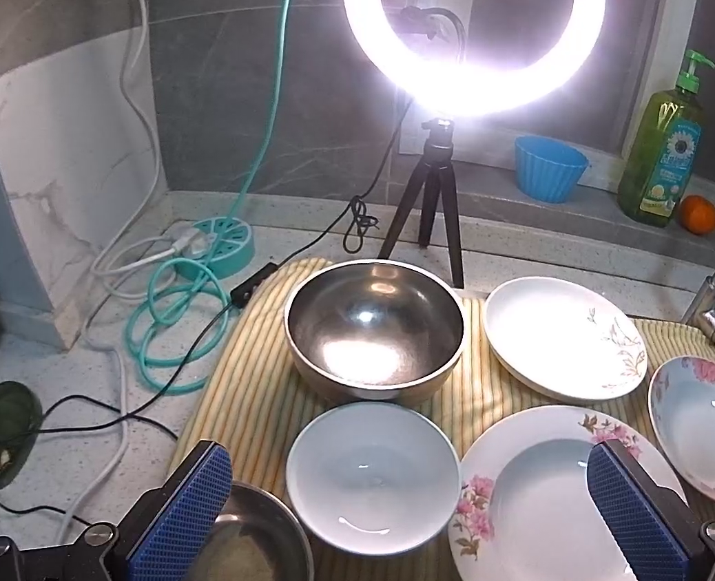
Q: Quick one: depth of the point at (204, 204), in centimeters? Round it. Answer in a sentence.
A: The distance from the camera to the point at (204, 204) is 63 cm.
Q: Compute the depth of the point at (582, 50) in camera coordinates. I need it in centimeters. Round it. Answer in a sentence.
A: The distance from the camera to the point at (582, 50) is 34 cm.
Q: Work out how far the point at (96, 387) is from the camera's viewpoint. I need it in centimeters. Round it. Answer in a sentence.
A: From the lens, the point at (96, 387) is about 39 cm away.
